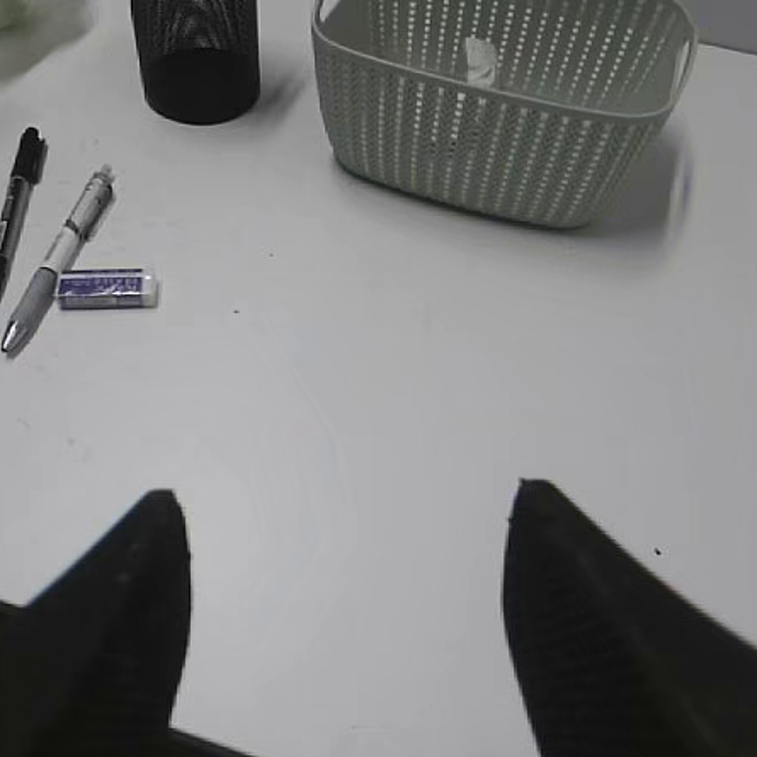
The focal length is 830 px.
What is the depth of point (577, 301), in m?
0.457
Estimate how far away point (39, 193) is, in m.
0.486
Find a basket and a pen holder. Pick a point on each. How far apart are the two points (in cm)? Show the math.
Basket: pixel (533, 148), depth ≈ 44.1 cm
Pen holder: pixel (196, 43), depth ≈ 50.0 cm
Offset across the image ≈ 20.4 cm
Depth offset = 50.0 - 44.1 = 5.9 cm
Distance = sqrt(offset across the image^2 + depth offset^2) = sqrt(20.4^2 + 5.9^2) = 21.2 cm
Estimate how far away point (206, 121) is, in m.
0.533
